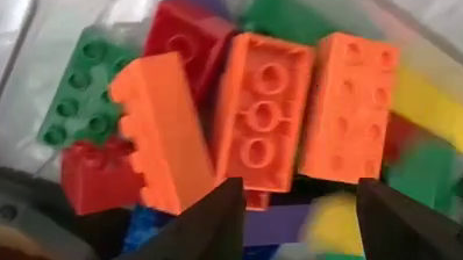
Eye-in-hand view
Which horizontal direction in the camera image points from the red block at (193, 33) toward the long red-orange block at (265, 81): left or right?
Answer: right
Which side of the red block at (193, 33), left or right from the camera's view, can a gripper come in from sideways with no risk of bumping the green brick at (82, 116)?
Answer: right
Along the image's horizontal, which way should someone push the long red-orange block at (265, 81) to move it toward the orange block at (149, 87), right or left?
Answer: left
